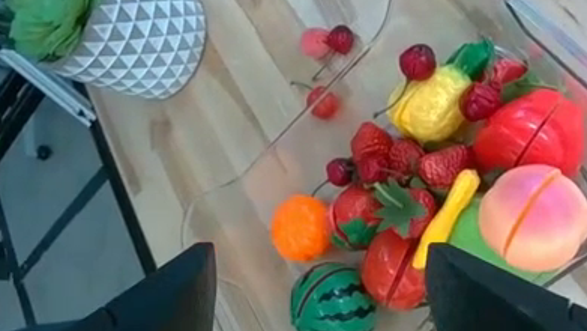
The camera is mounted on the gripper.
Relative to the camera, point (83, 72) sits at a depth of 44.2cm.
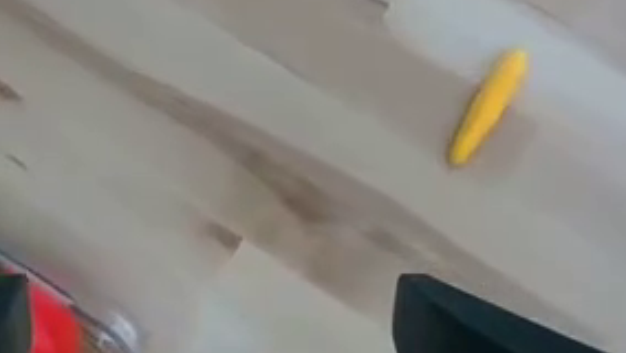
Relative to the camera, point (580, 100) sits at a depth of 40.3cm.
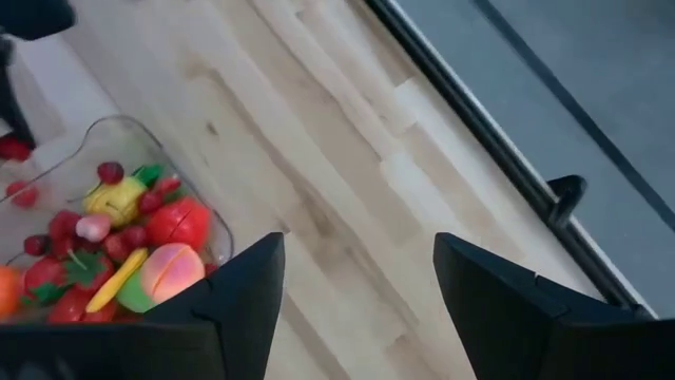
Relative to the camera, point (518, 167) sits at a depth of 45.5cm.
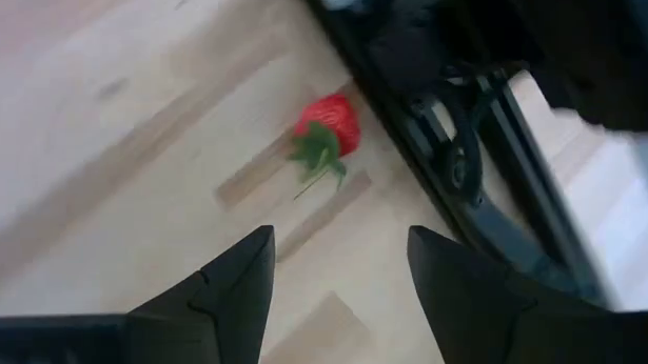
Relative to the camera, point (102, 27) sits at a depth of 14.4cm.
